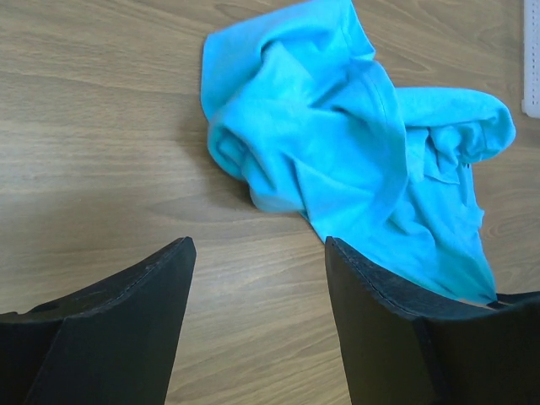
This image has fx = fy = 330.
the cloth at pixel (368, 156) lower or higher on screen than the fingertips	higher
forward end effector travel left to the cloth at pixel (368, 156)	119 mm
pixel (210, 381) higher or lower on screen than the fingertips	lower
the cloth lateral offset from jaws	84 mm right
